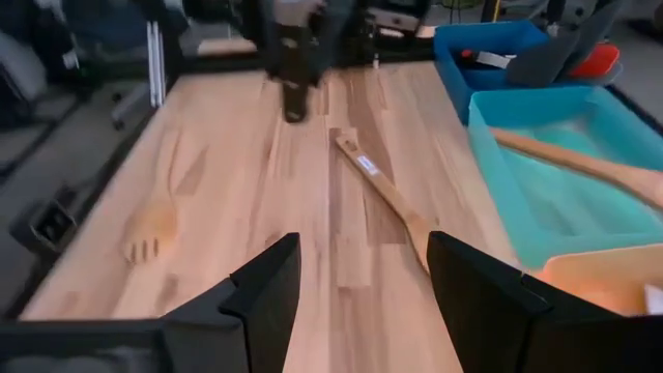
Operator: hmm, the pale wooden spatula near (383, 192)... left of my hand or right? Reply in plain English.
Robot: Looks like right.
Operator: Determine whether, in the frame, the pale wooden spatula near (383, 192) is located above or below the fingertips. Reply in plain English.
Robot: In the frame, the pale wooden spatula near (383, 192) is above the fingertips.
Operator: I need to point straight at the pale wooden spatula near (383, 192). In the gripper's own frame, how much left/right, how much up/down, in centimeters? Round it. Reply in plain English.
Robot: Go 5 cm right and 10 cm down.
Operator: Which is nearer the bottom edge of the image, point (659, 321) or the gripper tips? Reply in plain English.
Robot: Point (659, 321) is closer to the bottom edge than the gripper tips.
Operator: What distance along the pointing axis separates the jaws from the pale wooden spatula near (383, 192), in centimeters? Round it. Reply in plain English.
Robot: Around 30 cm forward.
